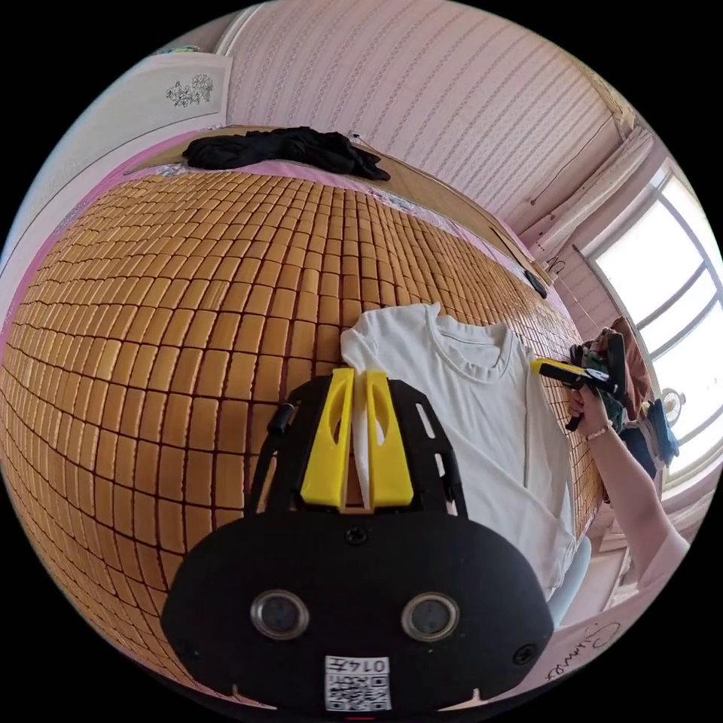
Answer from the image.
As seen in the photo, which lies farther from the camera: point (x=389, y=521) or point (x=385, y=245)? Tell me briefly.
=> Point (x=385, y=245) is further.
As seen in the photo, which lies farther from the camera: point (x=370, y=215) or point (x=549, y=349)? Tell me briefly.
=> Point (x=549, y=349) is further.
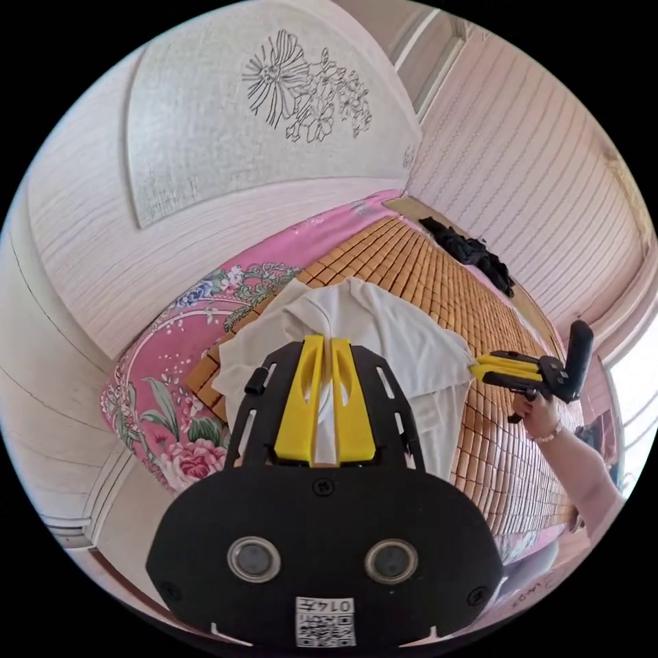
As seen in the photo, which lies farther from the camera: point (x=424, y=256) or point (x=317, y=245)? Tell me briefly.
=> Point (x=424, y=256) is further.
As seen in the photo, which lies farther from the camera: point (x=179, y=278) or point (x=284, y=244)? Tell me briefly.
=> Point (x=284, y=244) is further.
